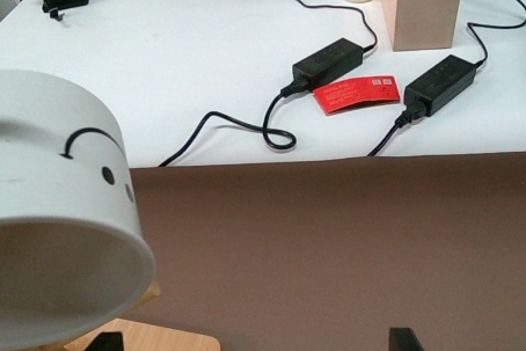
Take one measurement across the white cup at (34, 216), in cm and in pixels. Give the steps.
Real size ≈ 12.1 cm
Endpoints: (34, 73), (34, 345)
Size in the image = 345 − 73 = 272 px
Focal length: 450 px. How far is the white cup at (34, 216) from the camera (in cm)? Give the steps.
Depth = focal length × real size / size in the image = 450 × 12.1 / 272 = 20.0 cm
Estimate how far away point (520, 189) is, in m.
0.49
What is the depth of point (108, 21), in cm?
87.2
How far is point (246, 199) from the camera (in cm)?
51.3
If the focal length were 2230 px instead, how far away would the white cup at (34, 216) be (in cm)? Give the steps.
Depth = focal length × real size / size in the image = 2230 × 12.1 / 272 = 99.2 cm
